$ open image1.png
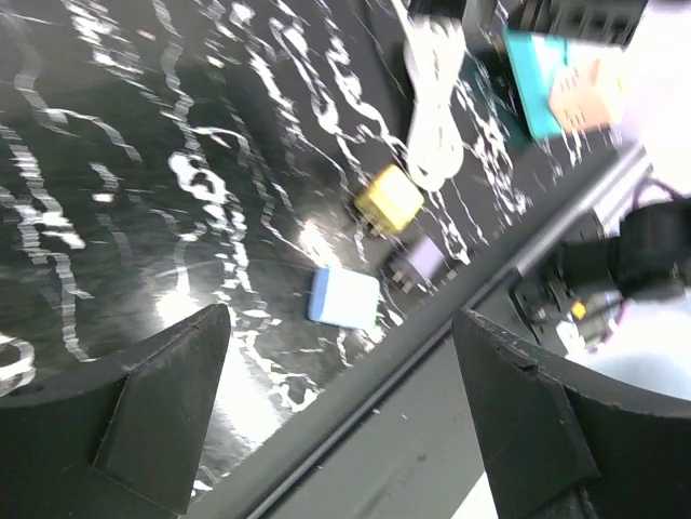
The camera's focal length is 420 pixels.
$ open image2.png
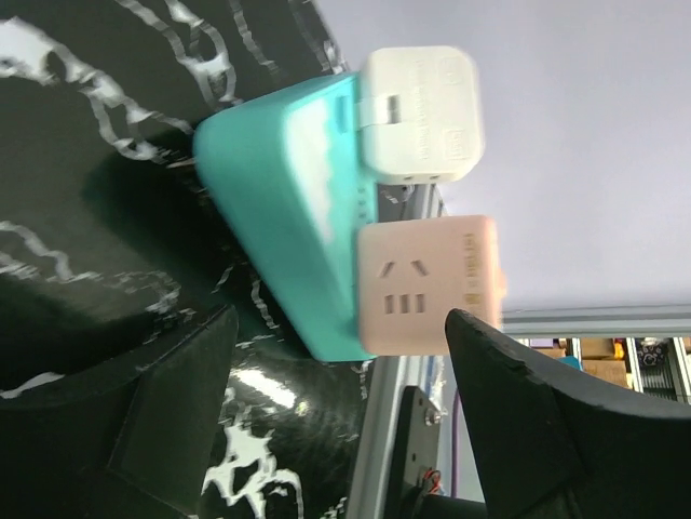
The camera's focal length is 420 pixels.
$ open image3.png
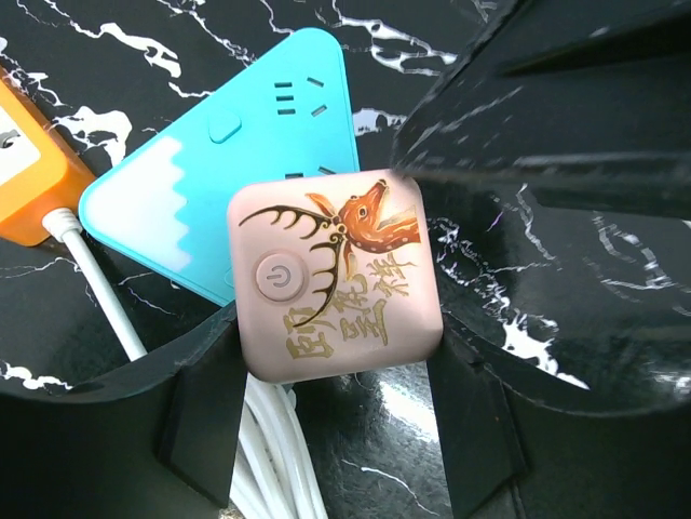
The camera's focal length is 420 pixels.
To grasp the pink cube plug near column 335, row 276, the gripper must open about 6 cm.
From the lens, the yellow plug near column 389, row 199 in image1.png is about 35 cm away.
